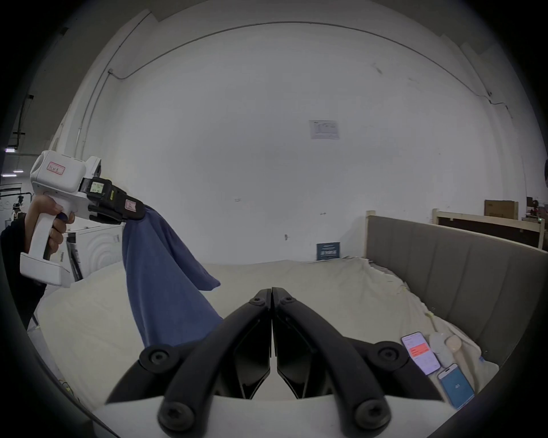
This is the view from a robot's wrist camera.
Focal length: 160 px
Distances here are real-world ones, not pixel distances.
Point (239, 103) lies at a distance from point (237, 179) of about 659 millimeters.
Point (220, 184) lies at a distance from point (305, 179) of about 628 millimeters.
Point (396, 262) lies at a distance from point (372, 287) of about 185 millimeters.
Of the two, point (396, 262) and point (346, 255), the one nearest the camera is point (396, 262).
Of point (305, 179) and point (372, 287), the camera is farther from point (305, 179).
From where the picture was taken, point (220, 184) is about 1151 millimeters away.
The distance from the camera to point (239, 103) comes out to 1078 millimeters.
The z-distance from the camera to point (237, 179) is 1139 millimeters.
